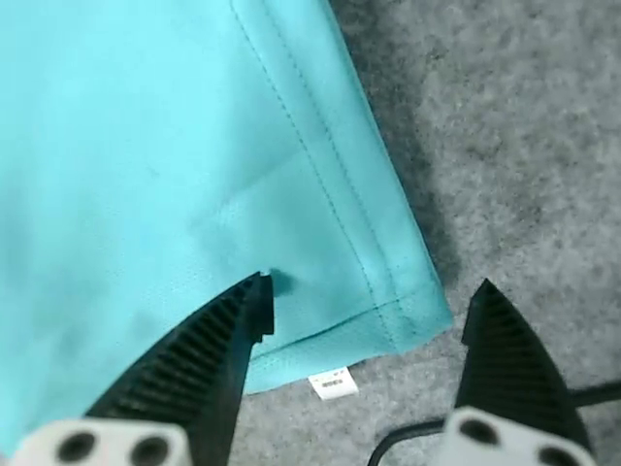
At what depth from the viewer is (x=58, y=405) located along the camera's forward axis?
0.567 feet

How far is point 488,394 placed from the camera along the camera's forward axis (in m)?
0.085

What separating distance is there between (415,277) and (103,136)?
0.348ft

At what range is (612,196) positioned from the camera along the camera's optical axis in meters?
0.117

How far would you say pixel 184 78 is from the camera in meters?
0.132

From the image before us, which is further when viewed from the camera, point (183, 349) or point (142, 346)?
point (142, 346)

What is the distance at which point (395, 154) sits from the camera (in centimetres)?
12.5

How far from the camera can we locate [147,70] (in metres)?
0.134

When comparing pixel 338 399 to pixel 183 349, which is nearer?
pixel 183 349

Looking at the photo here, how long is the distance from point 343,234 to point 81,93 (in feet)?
0.302

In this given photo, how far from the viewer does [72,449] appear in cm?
7.3

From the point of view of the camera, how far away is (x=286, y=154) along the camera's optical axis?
0.130 metres

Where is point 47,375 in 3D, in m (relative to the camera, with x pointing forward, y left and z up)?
(0.171, 0.100, -0.057)

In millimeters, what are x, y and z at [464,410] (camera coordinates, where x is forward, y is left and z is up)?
(79, -28, -33)

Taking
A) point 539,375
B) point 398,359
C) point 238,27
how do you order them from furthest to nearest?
point 398,359
point 238,27
point 539,375

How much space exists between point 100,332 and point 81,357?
1.5 cm

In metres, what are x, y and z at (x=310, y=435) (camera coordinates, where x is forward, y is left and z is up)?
(0.162, -0.002, -0.076)

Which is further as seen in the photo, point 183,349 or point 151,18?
point 151,18

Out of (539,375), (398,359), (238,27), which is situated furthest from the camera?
(398,359)

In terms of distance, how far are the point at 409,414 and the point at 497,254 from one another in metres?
0.063

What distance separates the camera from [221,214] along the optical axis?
5.60 inches

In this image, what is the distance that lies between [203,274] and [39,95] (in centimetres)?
7.7

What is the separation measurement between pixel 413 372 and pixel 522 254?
0.051 meters
